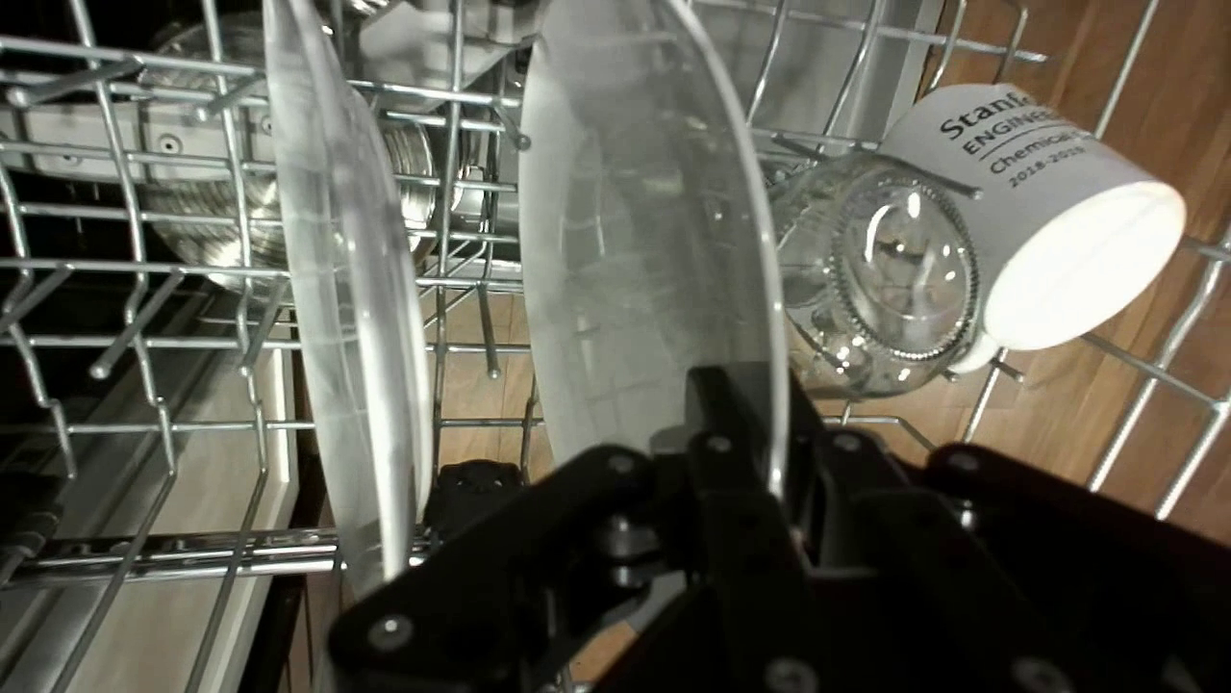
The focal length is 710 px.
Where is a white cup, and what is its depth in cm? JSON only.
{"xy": [1074, 219], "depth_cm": 25.5}
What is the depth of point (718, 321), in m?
0.164
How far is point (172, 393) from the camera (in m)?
0.512
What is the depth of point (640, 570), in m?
0.123
